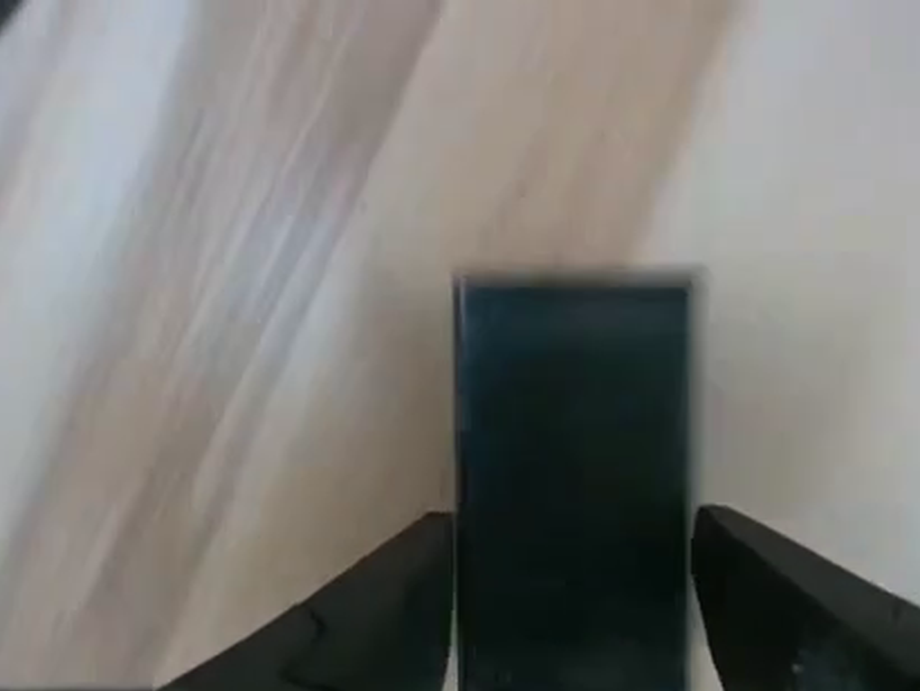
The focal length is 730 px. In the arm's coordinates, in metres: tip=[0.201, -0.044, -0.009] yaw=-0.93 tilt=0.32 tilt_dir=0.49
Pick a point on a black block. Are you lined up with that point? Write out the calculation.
Black block: at (575, 483)
Going straight down, the gripper lands at: (583, 537)
Gap right in the picture ~ -0.002 m
Gap up in the picture ~ 0.009 m
Picture right, in the arm's axes = (cos(yaw), sin(yaw)) = (cos(-0.93), sin(-0.93)) = (0.598, -0.802)
Picture up, in the arm's axes = (-sin(yaw), cos(yaw)) = (0.802, 0.598)
Move = gap right * picture right + gap up * picture up = -0.002 * (0.598, -0.802) + 0.009 * (0.802, 0.598) = (0.006, 0.007) m
New position = tip + move = (0.201, -0.044) + (0.006, 0.007) = (0.207, -0.037) m
Length of the move = sqrt(0.006**2 + 0.007**2) = 0.009 m
Lined up (within 0.02 m)? 0.009 < 0.02, so yes
